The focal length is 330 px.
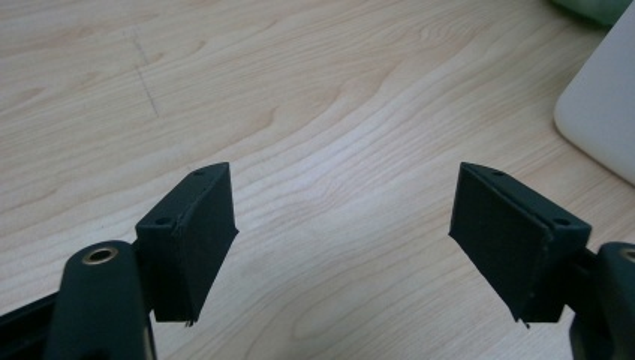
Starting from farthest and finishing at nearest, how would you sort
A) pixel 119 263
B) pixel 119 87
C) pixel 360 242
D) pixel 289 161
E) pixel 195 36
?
1. pixel 195 36
2. pixel 119 87
3. pixel 289 161
4. pixel 360 242
5. pixel 119 263

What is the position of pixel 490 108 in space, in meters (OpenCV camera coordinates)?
(0.121, -0.050, 0.226)

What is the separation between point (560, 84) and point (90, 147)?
32.9 centimetres

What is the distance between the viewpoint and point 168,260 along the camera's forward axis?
0.071 metres

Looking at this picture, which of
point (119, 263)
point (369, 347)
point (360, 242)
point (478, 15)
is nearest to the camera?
point (119, 263)

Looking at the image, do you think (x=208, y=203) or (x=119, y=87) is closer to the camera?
(x=208, y=203)

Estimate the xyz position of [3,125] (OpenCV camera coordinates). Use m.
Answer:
(-0.197, -0.035, 0.203)

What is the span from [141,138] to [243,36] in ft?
0.400

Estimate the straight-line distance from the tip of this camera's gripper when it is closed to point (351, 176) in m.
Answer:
0.078

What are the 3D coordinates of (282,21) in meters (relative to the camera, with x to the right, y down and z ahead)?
(-0.030, -0.136, 0.279)

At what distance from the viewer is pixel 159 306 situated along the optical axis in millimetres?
76

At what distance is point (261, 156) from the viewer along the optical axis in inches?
7.66

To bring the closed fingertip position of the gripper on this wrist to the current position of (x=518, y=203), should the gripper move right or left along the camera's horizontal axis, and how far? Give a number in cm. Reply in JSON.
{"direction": "right", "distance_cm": 3.9}

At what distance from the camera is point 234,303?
14.7cm

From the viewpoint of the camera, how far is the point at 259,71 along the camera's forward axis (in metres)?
0.240

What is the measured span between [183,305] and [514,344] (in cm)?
14.1

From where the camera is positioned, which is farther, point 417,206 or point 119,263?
point 417,206

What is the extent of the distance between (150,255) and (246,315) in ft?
0.280

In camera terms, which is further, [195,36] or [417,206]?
[195,36]

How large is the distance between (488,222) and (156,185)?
0.166m

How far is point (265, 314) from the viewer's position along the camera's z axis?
0.476 ft

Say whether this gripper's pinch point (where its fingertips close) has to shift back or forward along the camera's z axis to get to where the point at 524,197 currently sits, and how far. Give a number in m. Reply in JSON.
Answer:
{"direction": "back", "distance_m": 0.031}

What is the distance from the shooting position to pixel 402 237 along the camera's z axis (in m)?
0.168

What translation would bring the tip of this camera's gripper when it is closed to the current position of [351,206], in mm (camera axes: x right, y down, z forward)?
(8, 12, 66)

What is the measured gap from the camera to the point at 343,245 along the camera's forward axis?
0.165 m

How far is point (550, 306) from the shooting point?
0.074m
